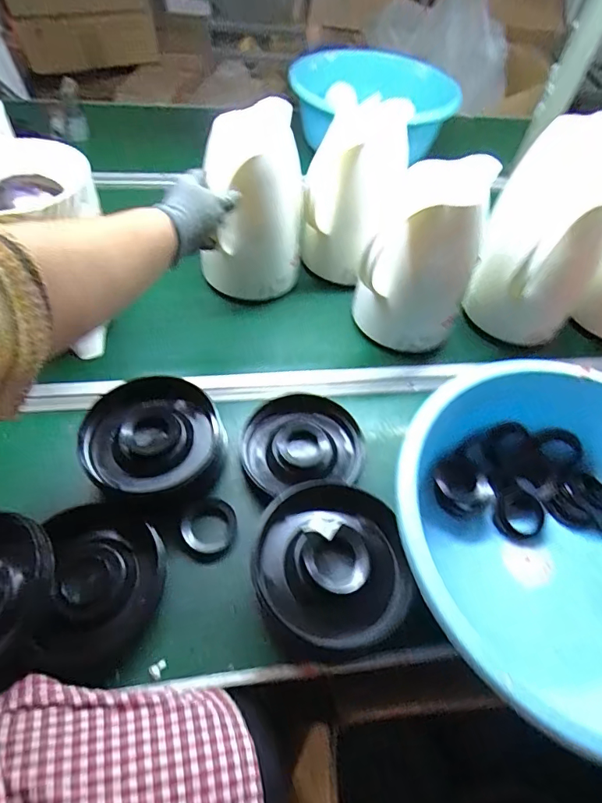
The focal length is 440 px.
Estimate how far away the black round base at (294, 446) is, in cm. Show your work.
Edge pixels: (240, 448), (364, 448)
Physical size: about 15.8 cm
Size in pixels = 364 - 240 = 124 px
Depth = focal length * physical size / size in pixels = 440 * 15.8 / 124 = 56.1 cm
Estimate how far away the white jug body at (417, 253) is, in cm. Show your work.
Edge pixels: (468, 155), (394, 351)
Physical size: about 30.3 cm
Size in pixels = sqrt((468 - 394)^2 + (351 - 155)^2) = 210 px
Depth = focal length * physical size / size in pixels = 440 * 30.3 / 210 = 63.5 cm
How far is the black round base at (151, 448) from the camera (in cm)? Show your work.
Edge pixels: (77, 440), (225, 440)
Physical size: about 17.5 cm
Size in pixels = 225 - 77 = 148 px
Depth = focal length * physical size / size in pixels = 440 * 17.5 / 148 = 52.0 cm
